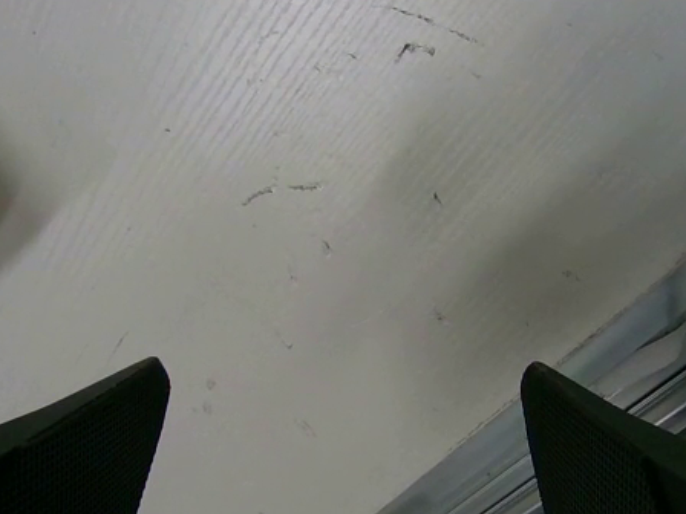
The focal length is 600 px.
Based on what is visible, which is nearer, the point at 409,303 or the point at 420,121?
the point at 420,121

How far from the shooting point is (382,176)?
23.7 centimetres

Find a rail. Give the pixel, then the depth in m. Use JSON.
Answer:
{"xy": [613, 387], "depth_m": 0.240}

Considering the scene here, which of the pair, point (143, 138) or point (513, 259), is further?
point (143, 138)

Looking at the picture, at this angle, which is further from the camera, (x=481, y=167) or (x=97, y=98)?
(x=97, y=98)

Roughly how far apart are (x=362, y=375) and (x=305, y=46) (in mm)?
140

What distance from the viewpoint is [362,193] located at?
24.1 centimetres

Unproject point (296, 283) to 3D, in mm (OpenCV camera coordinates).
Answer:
(-20, 12, 263)

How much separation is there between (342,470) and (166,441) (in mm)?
98

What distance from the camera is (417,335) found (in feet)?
0.836

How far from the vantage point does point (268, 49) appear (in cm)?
23.4

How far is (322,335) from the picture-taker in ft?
0.880

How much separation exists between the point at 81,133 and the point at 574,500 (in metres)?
0.247

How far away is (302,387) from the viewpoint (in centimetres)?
28.1

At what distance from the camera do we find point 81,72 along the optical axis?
26.0 centimetres

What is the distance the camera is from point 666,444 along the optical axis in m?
0.089

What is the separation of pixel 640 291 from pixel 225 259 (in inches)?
6.77

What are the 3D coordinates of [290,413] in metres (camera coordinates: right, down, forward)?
(-0.025, 0.076, 0.288)
